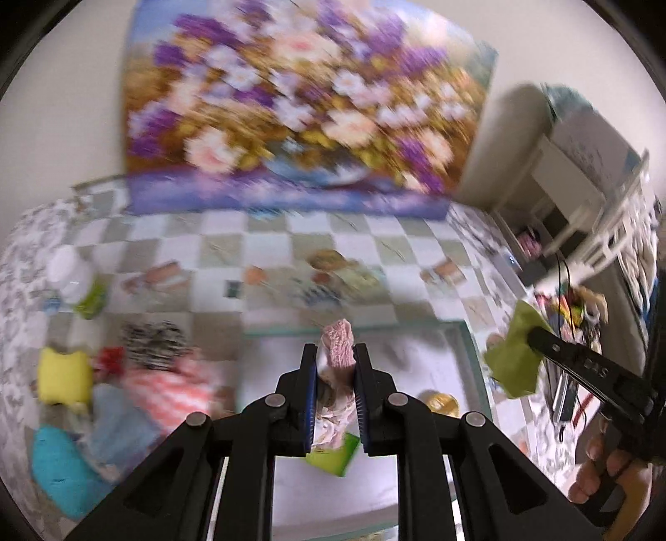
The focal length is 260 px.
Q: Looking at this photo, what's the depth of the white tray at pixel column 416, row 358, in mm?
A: I'd estimate 310 millimetres.
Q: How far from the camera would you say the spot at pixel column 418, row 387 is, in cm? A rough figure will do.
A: 29 centimetres.
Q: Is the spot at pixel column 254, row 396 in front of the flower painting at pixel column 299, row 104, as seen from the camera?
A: yep
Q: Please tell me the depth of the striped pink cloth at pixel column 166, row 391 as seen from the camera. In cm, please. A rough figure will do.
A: Its depth is about 18 centimetres.
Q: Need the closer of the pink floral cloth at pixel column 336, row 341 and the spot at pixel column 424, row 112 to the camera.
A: Closer: the pink floral cloth at pixel column 336, row 341
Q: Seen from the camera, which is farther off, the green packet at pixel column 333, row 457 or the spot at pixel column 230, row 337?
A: The more distant is the spot at pixel column 230, row 337.
